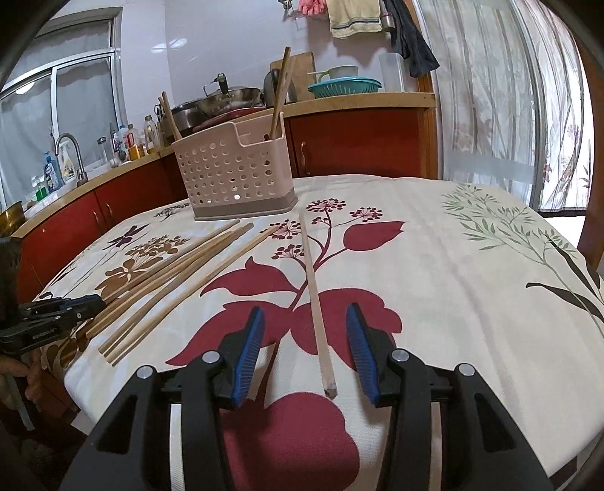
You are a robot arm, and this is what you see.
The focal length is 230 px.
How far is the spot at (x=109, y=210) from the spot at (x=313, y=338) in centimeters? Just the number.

101.2

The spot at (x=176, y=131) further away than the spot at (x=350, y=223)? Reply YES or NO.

YES

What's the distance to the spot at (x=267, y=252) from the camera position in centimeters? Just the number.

23.9

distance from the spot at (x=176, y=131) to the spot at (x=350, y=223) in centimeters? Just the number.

32.5

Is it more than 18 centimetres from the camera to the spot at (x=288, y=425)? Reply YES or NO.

NO

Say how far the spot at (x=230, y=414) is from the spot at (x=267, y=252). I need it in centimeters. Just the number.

16.7

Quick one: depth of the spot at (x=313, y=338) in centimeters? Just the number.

13.7

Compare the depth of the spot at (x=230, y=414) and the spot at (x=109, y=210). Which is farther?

spot at (x=109, y=210)

